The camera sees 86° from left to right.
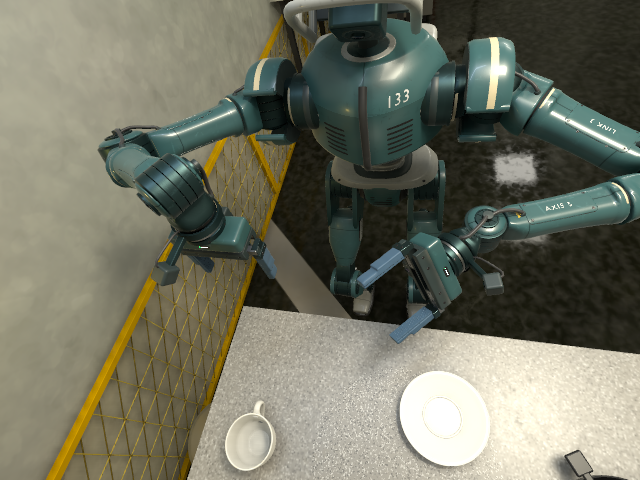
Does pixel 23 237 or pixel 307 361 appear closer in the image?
pixel 307 361

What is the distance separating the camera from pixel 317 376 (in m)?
0.696

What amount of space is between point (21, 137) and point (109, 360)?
66.9 cm

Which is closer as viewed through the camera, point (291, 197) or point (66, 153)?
point (66, 153)

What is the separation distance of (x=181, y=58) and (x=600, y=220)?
141.4cm

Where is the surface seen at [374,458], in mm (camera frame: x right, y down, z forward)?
(96, 385, 601)

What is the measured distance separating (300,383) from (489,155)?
1923 millimetres

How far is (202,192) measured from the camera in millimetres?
418

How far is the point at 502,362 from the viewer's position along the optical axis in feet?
2.109

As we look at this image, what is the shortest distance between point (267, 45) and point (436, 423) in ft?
6.784

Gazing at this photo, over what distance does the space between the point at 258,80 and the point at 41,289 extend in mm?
758

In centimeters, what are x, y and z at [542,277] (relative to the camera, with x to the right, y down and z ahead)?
(105.3, 17.8, 161.7)

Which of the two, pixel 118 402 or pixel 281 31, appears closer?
pixel 118 402

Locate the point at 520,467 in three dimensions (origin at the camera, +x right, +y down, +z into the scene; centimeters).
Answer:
(32.6, 37.0, 55.6)

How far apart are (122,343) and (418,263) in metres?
1.020

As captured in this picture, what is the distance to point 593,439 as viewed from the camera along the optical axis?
1.826ft

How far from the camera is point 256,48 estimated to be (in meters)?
1.886

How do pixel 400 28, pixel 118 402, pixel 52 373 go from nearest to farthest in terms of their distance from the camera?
pixel 400 28, pixel 52 373, pixel 118 402

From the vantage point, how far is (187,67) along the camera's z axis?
1.350 metres

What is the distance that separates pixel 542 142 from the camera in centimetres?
204.9

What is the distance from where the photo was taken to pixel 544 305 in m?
1.547

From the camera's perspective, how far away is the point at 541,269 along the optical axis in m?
1.638

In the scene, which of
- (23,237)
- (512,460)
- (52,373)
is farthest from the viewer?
(52,373)
